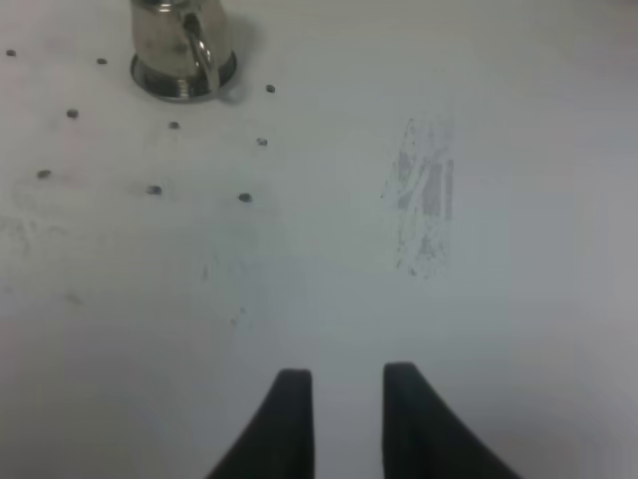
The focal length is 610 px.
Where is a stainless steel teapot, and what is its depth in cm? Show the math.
Location: (184, 59)
Edge pixels: (136, 50), (231, 50)
Size in the image = 231 − 136 = 95 px
Physical size ≈ 8.1 cm
Depth = focal length × physical size / size in the image = 610 × 8.1 / 95 = 52.0 cm
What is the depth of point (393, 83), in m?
0.560
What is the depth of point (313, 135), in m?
0.515
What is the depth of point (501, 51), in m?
0.595
